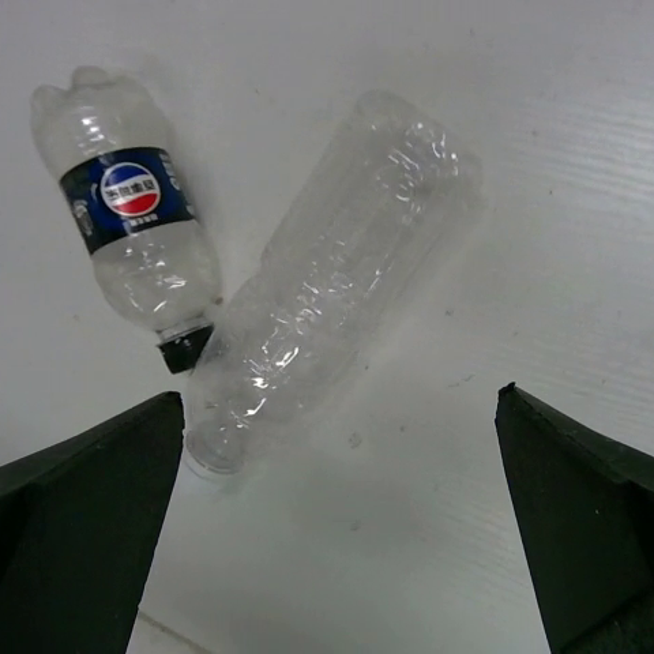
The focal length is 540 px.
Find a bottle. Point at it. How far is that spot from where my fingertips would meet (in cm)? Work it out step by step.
Where the fingertips would meet: at (339, 400), depth: about 14.9 cm
Bottle: at (100, 130), depth: about 26.2 cm
Ahead = object depth - fingertip depth = 26.2 - 14.9 = 11.3 cm
Right of the fingertips: about -12.2 cm
Down from the fingertips: about -11.8 cm
Total distance = sqrt(ahead^2 + right^2 + down^2) = sqrt(11.3^2 + (-12.2)^2 + (-11.8)^2) = 20.4 cm
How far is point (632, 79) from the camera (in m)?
0.230
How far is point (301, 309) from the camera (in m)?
0.285
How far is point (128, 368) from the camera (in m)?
0.325
